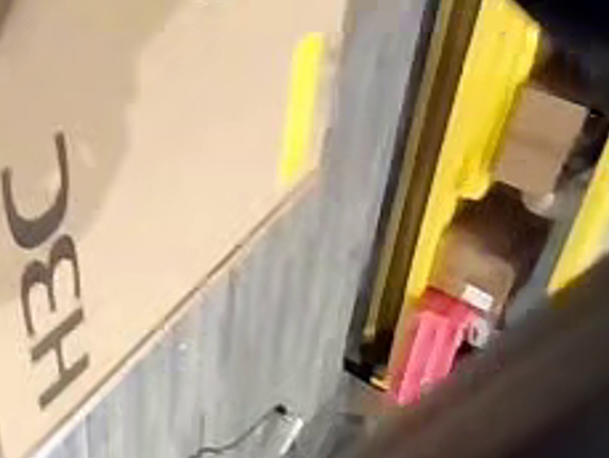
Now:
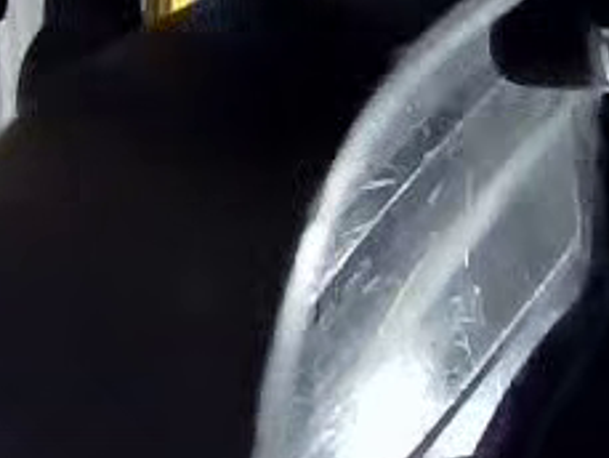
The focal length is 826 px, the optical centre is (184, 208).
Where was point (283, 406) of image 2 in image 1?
moved
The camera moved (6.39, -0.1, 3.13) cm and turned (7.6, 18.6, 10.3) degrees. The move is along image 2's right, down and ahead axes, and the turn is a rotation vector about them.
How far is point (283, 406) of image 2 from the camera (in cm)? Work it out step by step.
In image 1: it moved, so can't triangulate
Estimated depth ≈ 6.0 cm
